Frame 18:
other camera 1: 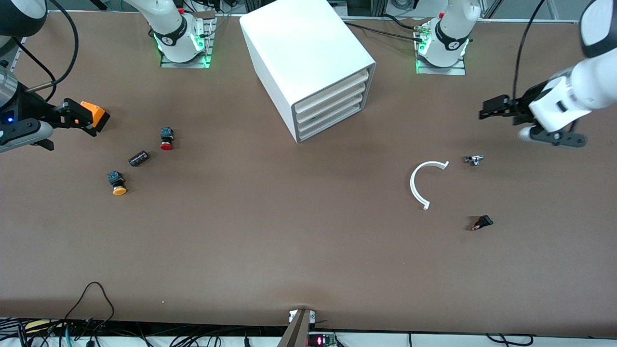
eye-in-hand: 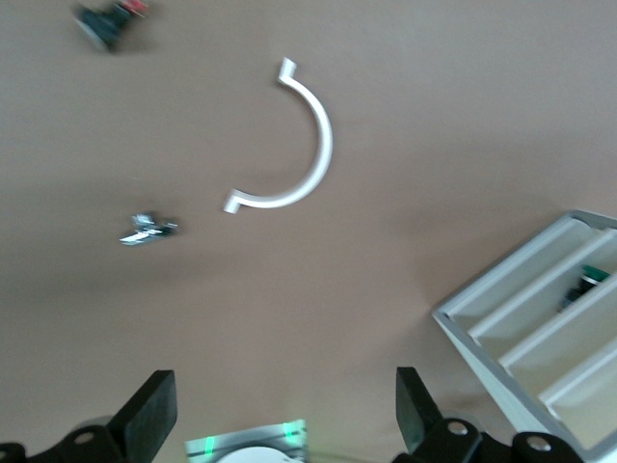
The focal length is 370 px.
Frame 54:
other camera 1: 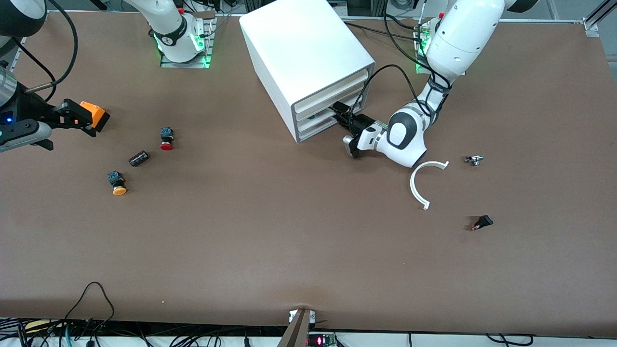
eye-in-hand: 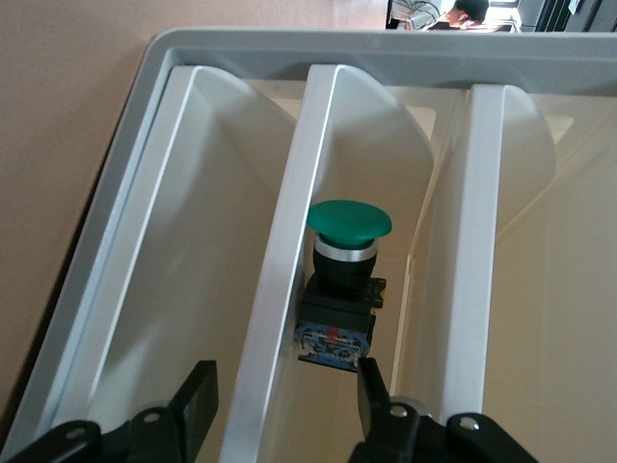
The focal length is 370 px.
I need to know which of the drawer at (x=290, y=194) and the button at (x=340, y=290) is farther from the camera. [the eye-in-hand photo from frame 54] Of the drawer at (x=290, y=194) and the button at (x=340, y=290), the one sitting further away is the button.
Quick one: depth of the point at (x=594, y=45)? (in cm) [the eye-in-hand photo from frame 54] From where the picture was taken, the point at (x=594, y=45) is about 13.7 cm away.
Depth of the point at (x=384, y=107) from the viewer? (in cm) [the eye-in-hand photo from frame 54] Looking through the camera, the point at (x=384, y=107) is about 17.1 cm away.
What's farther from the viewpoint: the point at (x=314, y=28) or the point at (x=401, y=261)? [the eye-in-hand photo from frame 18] Checking the point at (x=314, y=28) against the point at (x=401, y=261), the farther from the camera turns out to be the point at (x=401, y=261).
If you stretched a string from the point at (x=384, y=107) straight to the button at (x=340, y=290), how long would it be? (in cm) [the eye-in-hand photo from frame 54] The Euclidean distance from the point at (x=384, y=107) to the button at (x=340, y=290) measures 8.6 cm.
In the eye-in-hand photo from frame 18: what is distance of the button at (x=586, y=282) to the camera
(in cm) The picture puts the button at (x=586, y=282) at a depth of 51.0 cm.
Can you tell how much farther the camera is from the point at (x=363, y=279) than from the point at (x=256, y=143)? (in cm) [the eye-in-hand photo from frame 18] Relative to the point at (x=256, y=143), the point at (x=363, y=279) is further back by 9.5 cm.
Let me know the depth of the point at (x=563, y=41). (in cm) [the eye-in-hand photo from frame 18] The estimated depth of the point at (x=563, y=41) from the camera is 50.0 cm.
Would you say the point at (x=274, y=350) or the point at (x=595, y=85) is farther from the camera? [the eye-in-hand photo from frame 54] Of the point at (x=274, y=350) and the point at (x=595, y=85), the one farther from the camera is the point at (x=595, y=85).
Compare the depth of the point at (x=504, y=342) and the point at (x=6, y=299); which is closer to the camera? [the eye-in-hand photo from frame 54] In the comparison between the point at (x=504, y=342) and the point at (x=6, y=299), the closer to the camera is the point at (x=6, y=299).
